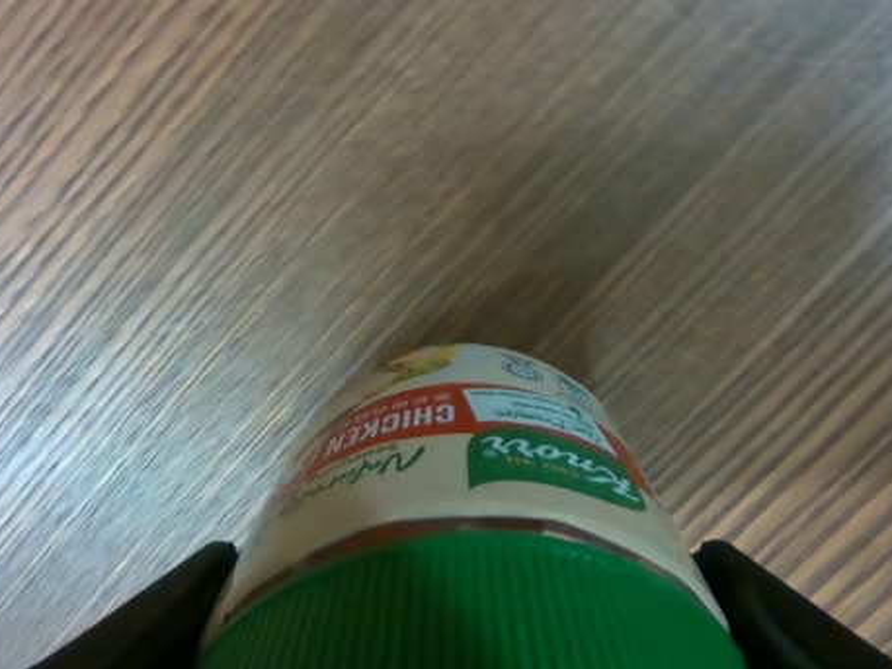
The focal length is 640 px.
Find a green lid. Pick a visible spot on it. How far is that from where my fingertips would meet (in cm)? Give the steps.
Where the fingertips would meet: at (466, 576), depth ≈ 9.5 cm
Green lid: at (459, 615), depth ≈ 5.7 cm
Forward = object depth − fingertip depth = 5.7 − 9.5 = -3.8 cm
Right of the fingertips ≈ 0.0 cm
Down from the fingertips ≈ -1.0 cm
Total distance = √(forward² + right² + down²) = √((-3.8)² + 0.0² + (-1.0)²) = 3.9 cm
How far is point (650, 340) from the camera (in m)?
0.136
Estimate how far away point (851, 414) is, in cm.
14.4
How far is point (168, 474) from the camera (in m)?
0.136
